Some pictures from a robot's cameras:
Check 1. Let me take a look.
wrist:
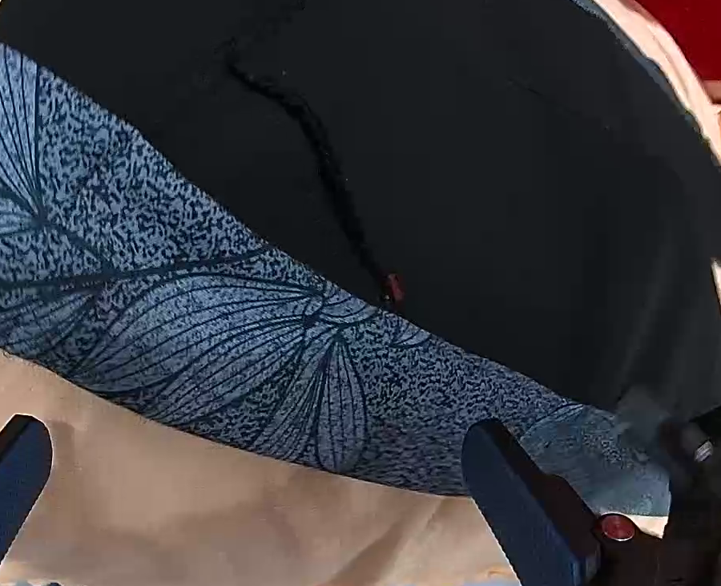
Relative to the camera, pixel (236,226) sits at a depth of 0.112 m.
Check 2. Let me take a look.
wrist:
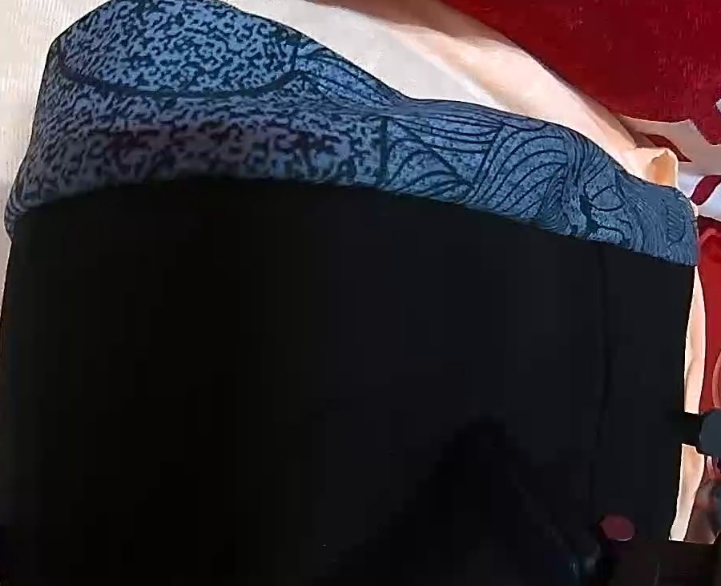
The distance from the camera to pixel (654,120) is 0.268 m.
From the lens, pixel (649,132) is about 0.286 m away.
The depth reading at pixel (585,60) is 0.218 m.
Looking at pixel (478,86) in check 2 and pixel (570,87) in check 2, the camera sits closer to pixel (478,86) in check 2.
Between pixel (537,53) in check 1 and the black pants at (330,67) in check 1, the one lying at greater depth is pixel (537,53) in check 1.
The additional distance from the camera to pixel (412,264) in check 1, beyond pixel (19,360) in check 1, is 0.052 m.
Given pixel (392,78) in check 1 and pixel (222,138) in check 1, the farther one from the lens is pixel (392,78) in check 1.
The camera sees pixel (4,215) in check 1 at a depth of 0.082 m.
